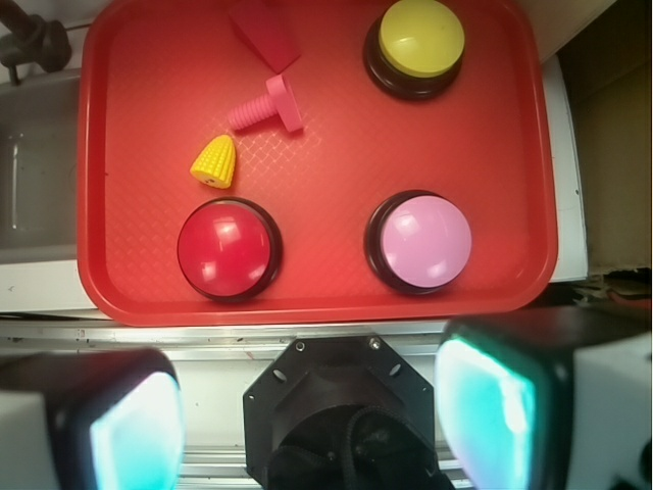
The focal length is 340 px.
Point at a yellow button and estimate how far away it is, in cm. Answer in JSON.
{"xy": [418, 47], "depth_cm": 26.6}
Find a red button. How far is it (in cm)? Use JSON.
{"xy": [228, 247], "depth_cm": 25.2}
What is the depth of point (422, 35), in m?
0.265
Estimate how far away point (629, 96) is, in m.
0.252
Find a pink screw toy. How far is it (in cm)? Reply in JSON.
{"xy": [269, 106], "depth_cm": 27.1}
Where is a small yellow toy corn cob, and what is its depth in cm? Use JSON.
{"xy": [214, 162], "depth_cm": 26.6}
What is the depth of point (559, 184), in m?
0.303
